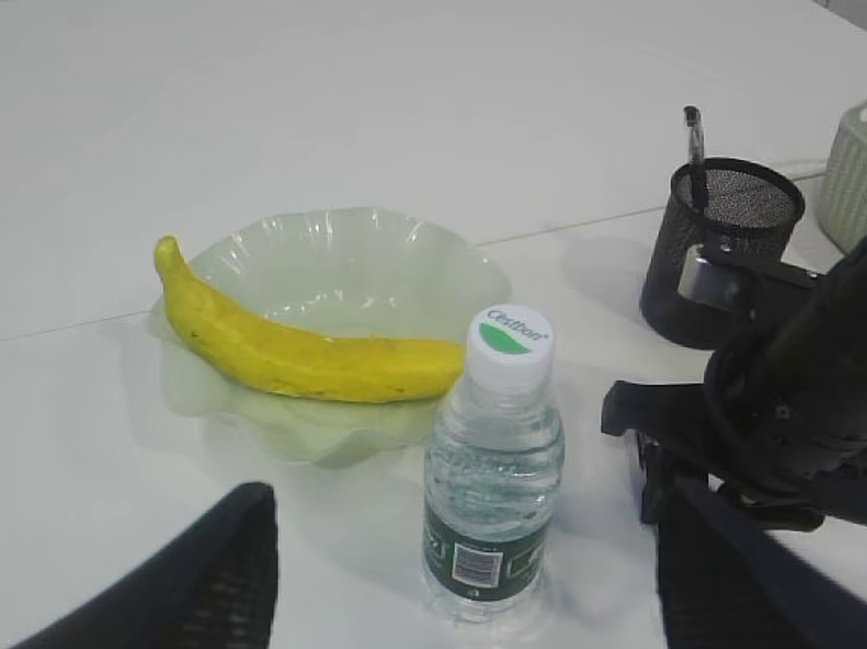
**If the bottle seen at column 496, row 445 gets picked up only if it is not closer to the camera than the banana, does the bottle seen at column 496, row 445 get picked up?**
no

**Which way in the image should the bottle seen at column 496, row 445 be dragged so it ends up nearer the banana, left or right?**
left

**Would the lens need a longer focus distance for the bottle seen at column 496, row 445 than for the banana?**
no

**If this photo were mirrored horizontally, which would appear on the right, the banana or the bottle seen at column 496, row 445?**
the banana

